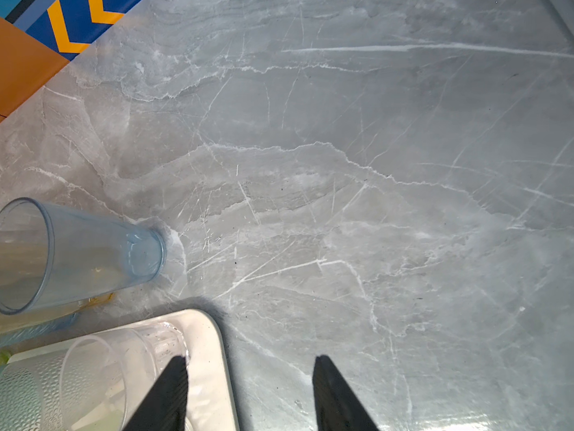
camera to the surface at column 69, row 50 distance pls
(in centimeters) Looks like 42.5 cm.
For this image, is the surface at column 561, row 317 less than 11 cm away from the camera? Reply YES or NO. NO.
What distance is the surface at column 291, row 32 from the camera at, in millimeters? Its depth is about 295 mm.
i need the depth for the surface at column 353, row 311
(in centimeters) That's 24.7 cm.
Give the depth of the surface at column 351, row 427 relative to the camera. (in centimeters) 6.6 cm or so.
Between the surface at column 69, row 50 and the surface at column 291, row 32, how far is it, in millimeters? That's roughly 407 mm.
